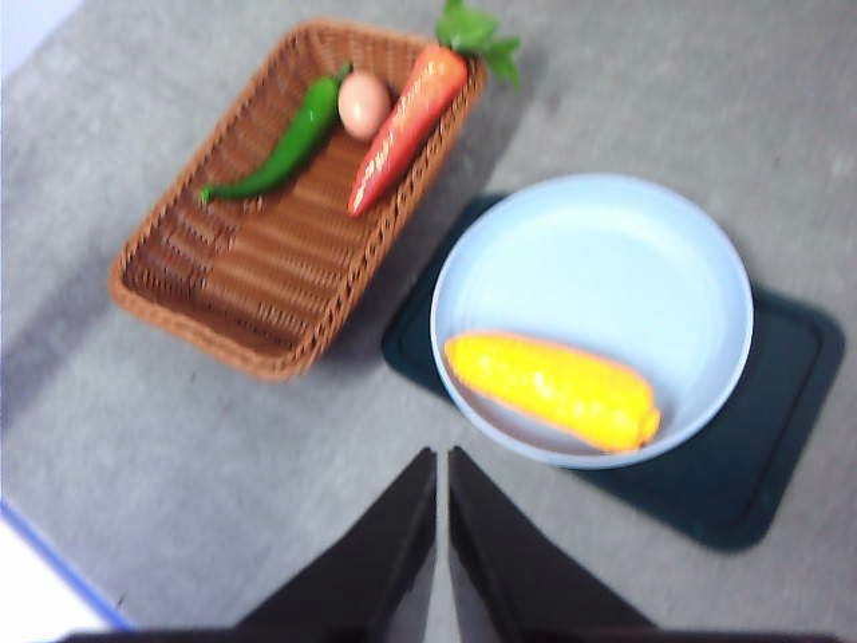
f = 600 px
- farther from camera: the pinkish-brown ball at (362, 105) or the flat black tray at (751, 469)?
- That would be the pinkish-brown ball.
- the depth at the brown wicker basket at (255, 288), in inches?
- It's 19.0 in away.
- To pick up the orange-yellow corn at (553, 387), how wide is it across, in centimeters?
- Somewhere near 4.7 cm.
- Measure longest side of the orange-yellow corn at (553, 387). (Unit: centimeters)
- 13.2 cm end to end.
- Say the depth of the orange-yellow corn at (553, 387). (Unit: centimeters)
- Roughly 35.3 cm from the viewpoint.
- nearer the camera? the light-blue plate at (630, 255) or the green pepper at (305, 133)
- Going with the light-blue plate.
